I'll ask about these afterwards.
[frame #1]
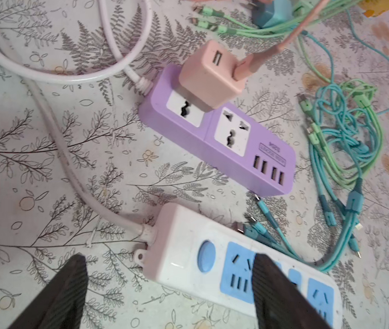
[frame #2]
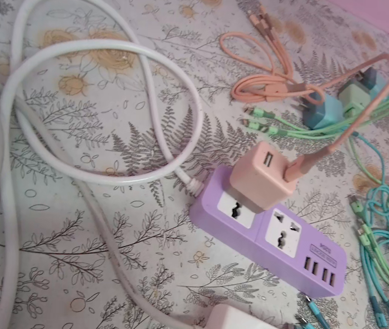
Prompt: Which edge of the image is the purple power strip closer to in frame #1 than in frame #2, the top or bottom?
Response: top

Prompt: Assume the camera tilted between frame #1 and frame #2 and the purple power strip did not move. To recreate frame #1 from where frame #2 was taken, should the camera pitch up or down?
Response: down

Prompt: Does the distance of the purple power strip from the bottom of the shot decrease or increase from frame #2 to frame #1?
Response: increase

